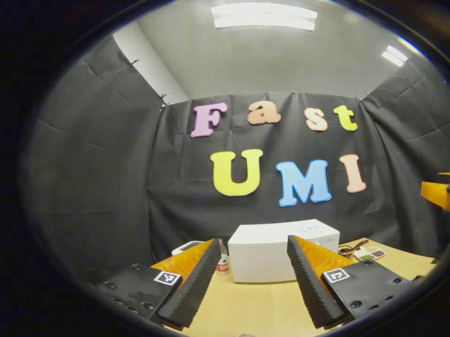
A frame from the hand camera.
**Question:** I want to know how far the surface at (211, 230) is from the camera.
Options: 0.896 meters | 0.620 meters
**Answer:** 0.896 meters

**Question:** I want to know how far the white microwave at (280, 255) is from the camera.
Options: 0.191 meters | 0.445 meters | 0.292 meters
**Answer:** 0.445 meters

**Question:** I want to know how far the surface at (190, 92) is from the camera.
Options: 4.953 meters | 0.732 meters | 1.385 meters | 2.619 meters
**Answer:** 2.619 meters

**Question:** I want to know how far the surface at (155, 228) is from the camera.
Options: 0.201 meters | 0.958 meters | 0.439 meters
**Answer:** 0.958 meters

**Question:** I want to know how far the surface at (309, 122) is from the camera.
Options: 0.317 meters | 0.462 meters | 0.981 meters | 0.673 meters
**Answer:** 0.981 meters

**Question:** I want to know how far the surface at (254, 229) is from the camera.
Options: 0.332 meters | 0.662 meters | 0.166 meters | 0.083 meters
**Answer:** 0.662 meters

